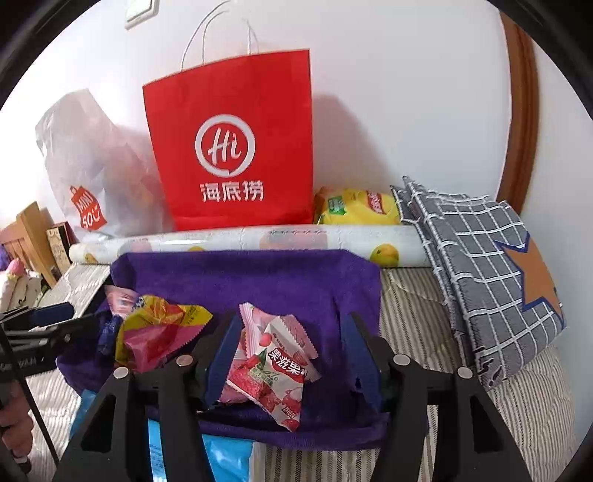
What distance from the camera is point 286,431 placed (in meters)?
0.126

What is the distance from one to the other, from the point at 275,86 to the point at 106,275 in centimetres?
39.4

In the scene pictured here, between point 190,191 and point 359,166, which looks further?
point 359,166

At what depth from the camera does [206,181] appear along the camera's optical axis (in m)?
0.291

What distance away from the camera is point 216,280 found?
0.922 feet

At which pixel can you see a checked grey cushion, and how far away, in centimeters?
(489,274), 21.7 centimeters

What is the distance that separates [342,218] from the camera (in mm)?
321

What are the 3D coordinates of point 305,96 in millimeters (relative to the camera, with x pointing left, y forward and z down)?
(-14, 206, -179)

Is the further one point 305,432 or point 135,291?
point 135,291

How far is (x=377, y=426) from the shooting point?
115 millimetres

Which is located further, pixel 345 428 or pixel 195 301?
pixel 195 301

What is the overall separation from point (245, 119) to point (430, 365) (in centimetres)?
34.1

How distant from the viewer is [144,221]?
32.3 centimetres

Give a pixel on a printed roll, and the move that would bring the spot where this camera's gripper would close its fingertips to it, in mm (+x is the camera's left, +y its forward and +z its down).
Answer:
[259, 241], offset (43, 151, -56)

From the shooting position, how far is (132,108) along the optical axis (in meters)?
0.305

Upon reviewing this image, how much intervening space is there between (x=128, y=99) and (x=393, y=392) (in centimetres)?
57.6

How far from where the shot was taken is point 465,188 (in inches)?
14.76

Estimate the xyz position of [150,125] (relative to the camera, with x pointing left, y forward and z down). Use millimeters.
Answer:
(199, 233, -184)

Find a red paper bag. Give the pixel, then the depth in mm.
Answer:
(237, 148), 258 mm

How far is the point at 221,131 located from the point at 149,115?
11.8 cm
